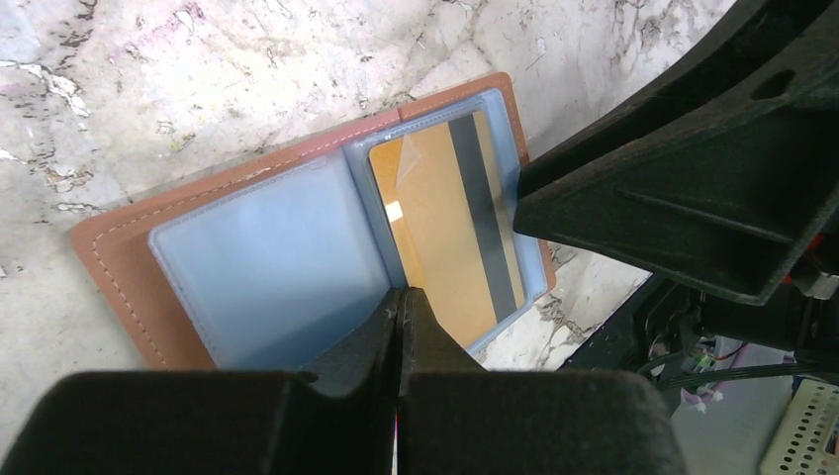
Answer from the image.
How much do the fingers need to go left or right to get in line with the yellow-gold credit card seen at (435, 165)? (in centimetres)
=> 1.2 cm to the right
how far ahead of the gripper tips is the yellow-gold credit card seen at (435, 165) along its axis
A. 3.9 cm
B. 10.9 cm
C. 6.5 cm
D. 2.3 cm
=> A
